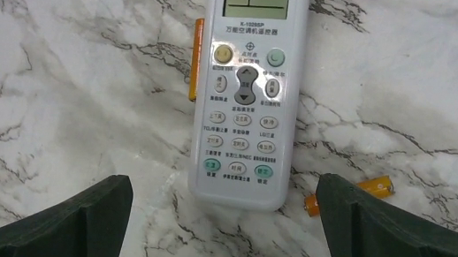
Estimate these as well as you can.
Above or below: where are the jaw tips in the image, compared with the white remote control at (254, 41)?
below
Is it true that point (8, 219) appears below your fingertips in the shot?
yes
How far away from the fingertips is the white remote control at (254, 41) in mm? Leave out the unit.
67
